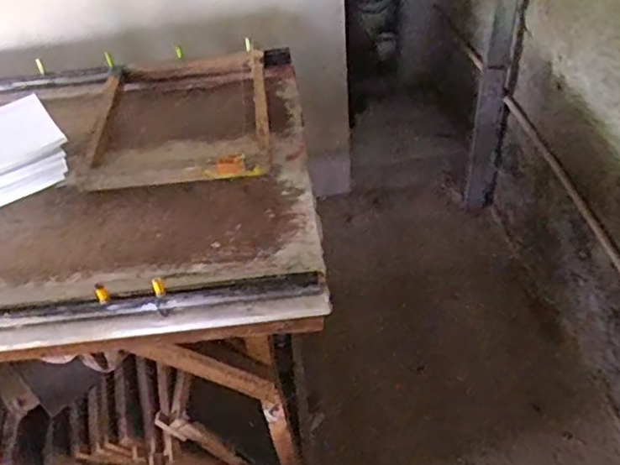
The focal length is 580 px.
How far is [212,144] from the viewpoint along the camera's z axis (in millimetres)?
1210

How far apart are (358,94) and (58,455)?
1746 mm

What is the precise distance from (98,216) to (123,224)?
0.05 meters

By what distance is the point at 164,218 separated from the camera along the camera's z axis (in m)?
1.10

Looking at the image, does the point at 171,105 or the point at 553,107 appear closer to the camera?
the point at 171,105

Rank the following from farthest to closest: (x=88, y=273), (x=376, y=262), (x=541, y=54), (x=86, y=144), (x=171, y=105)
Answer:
(x=376, y=262) > (x=541, y=54) > (x=171, y=105) > (x=86, y=144) > (x=88, y=273)

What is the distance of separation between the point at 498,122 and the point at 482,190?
0.25 metres

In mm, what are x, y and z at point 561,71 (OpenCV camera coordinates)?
(646, -413, 1490)

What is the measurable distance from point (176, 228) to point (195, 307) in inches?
7.92

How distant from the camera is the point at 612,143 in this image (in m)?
1.35

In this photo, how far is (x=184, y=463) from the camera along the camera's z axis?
50.75 inches

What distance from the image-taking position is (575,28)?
1.40 metres

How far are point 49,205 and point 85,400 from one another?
1.603ft

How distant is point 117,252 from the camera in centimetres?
104.1

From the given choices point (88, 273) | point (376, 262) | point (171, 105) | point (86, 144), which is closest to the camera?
point (88, 273)

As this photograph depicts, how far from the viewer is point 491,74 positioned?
185.3 cm

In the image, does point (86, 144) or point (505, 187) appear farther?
point (505, 187)

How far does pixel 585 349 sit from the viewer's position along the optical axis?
63.87 inches

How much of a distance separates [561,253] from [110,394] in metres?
1.25

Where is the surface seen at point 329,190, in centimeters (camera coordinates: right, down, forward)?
(6.9, -14.8, 203.0)

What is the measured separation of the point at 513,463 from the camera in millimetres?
1476

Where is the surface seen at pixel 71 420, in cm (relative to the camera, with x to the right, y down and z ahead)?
(-53.1, 41.8, 129.2)

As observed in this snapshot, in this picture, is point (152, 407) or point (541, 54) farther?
point (541, 54)
